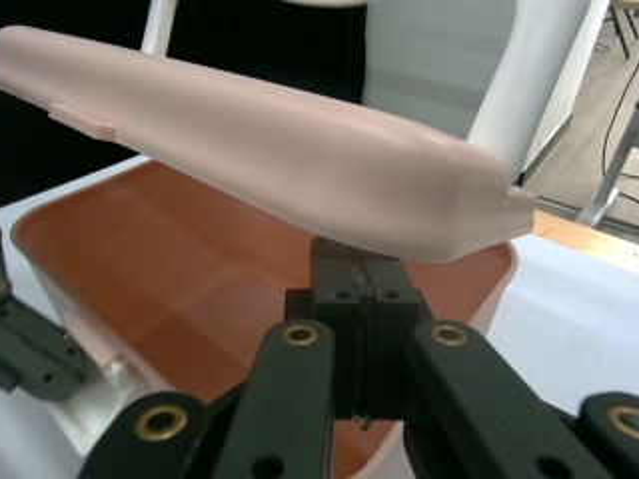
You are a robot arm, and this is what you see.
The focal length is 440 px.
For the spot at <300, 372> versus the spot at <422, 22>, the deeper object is the spot at <422, 22>.
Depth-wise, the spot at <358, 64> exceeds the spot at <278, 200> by 172.4 cm.
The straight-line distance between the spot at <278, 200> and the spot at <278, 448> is 4.8 cm.
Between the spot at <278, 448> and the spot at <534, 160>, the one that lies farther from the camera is the spot at <534, 160>.
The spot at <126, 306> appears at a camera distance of 30.0 cm.
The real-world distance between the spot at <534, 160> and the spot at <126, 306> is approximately 178.9 cm.
